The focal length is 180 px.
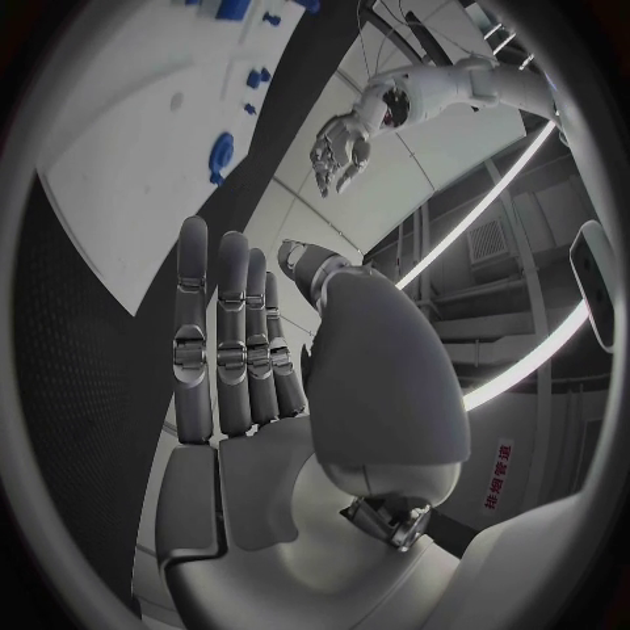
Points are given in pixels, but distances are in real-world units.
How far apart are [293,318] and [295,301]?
0.148 meters

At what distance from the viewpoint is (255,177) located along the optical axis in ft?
1.972

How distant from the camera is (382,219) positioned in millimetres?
1471

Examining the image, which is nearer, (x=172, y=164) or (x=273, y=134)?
(x=172, y=164)

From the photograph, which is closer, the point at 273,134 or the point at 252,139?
the point at 252,139

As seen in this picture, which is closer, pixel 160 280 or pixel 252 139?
pixel 160 280

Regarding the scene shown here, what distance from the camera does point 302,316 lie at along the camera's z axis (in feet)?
5.744

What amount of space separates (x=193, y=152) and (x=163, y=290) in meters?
0.231

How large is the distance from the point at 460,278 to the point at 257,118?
3.026 m

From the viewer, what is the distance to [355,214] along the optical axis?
146.9cm

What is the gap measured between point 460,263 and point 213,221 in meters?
3.092

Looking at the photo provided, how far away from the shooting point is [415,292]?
2447 mm

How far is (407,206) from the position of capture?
52.39 inches

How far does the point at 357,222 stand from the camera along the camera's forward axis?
152.9cm

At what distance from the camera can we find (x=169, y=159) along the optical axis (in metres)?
0.134

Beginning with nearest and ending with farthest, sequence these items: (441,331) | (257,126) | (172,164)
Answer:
(172,164) < (257,126) < (441,331)

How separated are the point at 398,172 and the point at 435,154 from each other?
339 mm

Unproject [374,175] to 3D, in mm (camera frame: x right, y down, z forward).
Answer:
(513, -881, 1200)

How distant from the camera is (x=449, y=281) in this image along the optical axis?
2.270 metres

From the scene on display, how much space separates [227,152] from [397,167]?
140.0cm

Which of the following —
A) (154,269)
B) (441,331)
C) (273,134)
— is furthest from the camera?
(441,331)

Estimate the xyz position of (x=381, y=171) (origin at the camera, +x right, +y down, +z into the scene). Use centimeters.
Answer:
(56.0, -89.9, 116.9)

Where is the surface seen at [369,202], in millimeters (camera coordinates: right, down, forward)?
(511, -765, 1375)
